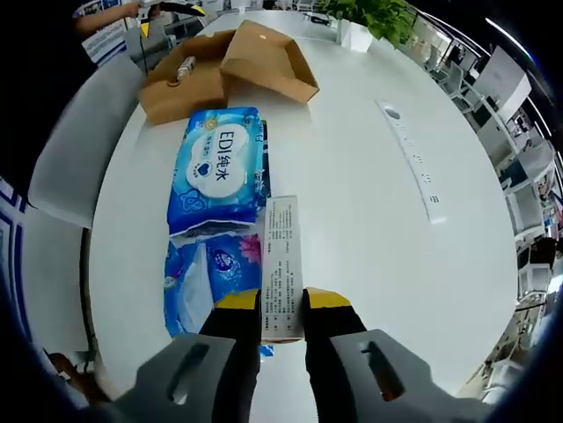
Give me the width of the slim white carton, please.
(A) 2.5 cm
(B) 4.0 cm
(A) 2.5 cm
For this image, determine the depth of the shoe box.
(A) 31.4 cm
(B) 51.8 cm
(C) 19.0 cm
(C) 19.0 cm
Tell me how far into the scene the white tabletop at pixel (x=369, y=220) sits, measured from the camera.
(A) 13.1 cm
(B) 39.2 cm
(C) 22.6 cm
(C) 22.6 cm
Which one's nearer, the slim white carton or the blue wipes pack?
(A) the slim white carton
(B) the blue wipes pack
(A) the slim white carton
